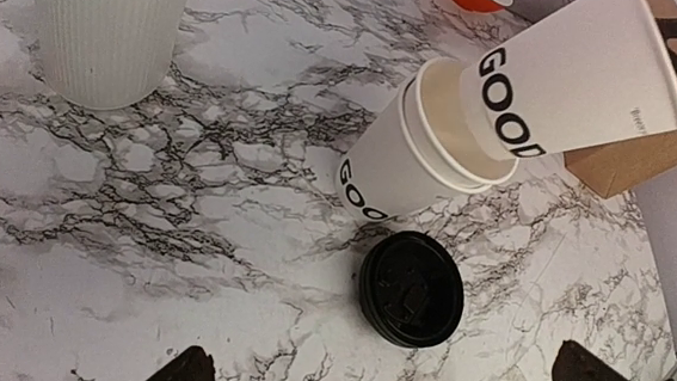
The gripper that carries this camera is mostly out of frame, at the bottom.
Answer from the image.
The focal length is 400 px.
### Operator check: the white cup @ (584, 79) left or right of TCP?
right

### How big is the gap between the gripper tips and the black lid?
21.4 centimeters

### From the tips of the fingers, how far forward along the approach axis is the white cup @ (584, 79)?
10.3 centimeters

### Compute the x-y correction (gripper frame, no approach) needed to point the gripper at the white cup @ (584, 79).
right 9.2 centimeters, then up 5.3 centimeters

